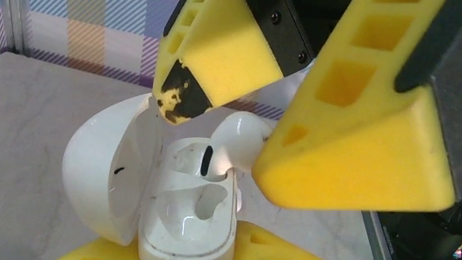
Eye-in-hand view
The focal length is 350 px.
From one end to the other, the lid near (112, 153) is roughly 3 cm.
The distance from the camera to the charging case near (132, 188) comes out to 7 cm.
